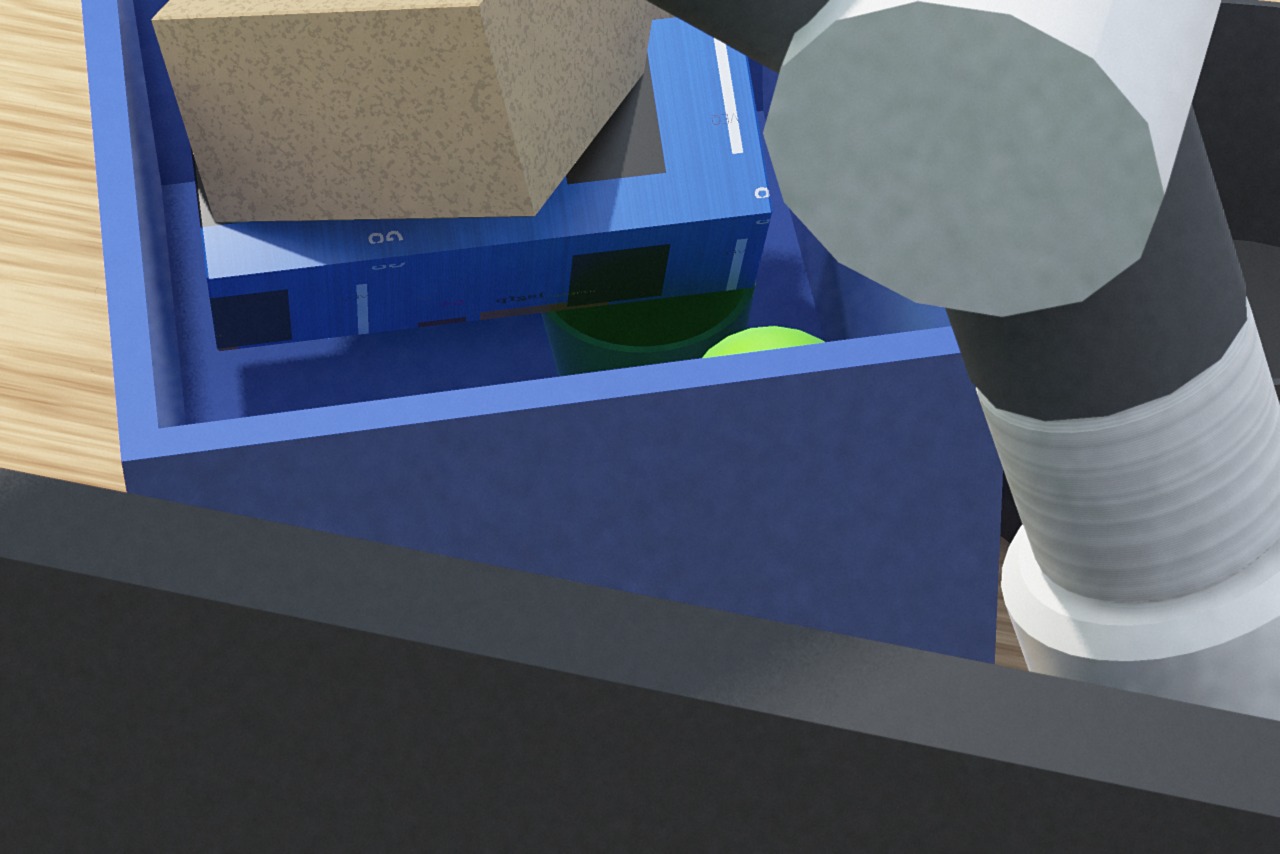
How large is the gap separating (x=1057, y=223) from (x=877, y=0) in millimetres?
54

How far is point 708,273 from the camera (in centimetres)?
140.7

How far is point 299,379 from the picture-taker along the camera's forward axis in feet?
4.97

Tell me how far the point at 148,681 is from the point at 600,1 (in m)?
0.65

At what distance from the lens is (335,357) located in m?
1.52

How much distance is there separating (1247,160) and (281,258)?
39.0 cm

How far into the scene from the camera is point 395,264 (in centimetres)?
135.2

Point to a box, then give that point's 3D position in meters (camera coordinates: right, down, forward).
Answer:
[395,101], at (-0.077, -0.102, 1.290)

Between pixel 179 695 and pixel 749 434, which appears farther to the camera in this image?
pixel 749 434

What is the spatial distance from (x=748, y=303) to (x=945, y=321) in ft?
0.64

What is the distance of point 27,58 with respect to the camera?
165.6 cm

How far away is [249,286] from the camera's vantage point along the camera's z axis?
1352mm

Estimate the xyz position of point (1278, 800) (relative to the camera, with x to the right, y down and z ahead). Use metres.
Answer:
(0.102, 0.060, 0.656)

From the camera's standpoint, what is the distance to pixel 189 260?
5.126 ft

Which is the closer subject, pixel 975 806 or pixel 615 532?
pixel 975 806

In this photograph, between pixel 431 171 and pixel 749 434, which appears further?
pixel 431 171

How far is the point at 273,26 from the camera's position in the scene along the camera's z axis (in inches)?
50.85

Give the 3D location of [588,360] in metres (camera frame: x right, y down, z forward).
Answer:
(-0.018, -0.023, 1.419)
